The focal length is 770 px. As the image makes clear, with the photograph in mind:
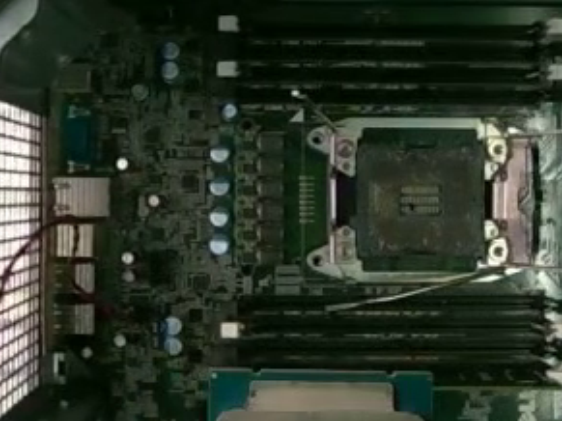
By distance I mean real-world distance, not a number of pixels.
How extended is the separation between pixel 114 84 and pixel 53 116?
36 mm

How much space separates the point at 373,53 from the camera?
351 mm

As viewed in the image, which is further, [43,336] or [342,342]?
[342,342]

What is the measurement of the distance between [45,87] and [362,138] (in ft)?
0.46

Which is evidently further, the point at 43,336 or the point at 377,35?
the point at 377,35

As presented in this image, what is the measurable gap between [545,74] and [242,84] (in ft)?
0.45

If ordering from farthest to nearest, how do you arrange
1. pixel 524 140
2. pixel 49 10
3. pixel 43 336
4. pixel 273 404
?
pixel 524 140 > pixel 43 336 > pixel 49 10 > pixel 273 404

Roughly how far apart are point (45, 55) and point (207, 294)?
135 millimetres

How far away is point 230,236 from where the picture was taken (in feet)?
1.15

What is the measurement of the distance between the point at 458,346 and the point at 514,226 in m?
0.06

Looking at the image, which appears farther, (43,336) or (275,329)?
(275,329)

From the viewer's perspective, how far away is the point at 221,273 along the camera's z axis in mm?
352

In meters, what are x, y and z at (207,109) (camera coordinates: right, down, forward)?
(-0.034, -0.047, 0.350)

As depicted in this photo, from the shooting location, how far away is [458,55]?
351 mm

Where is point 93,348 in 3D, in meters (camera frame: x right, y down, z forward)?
(-0.085, 0.062, 0.349)

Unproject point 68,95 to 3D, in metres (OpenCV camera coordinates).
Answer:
(-0.096, -0.052, 0.343)

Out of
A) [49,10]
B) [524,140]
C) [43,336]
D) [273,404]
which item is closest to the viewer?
[273,404]

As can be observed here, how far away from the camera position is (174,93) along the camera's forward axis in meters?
0.35

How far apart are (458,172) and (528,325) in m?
0.08

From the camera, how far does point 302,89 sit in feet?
1.15

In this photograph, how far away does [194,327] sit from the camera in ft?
1.15

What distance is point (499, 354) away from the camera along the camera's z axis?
0.35 m

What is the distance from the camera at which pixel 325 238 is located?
352 mm
